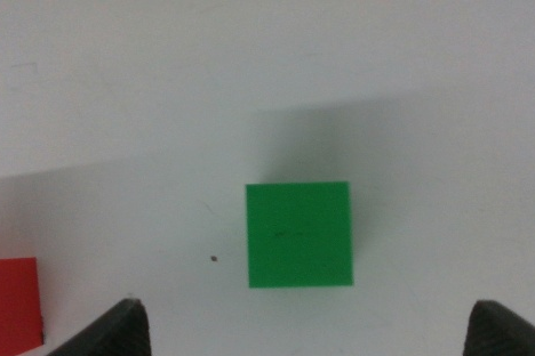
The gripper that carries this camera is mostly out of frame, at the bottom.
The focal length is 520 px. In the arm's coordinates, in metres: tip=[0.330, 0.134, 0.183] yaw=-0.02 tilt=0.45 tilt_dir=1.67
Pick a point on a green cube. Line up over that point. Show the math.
Green cube: at (300, 235)
Spot straight below the gripper: (307, 290)
Gap right in the image ≈ -0.004 m
Gap up in the image ≈ 0.029 m
Image right, in the arm's axes = (cos(yaw), sin(yaw)) = (cos(-0.02), sin(-0.02)) = (1.000, -0.020)
Image up, in the arm's axes = (-sin(yaw), cos(yaw)) = (0.020, 1.000)
Move = gap right × image right + gap up × image up = -0.004 × (1.000, -0.020) + 0.029 × (0.020, 1.000) = (-0.003, 0.029) m
Target = tip + move = (0.330, 0.134) + (-0.003, 0.029) = (0.327, 0.163) m
Distance to move = √((-0.003)² + 0.029²) = 0.029 m
Lined up before moving (within 0.02 m)? 0.029 ≥ 0.02, so no
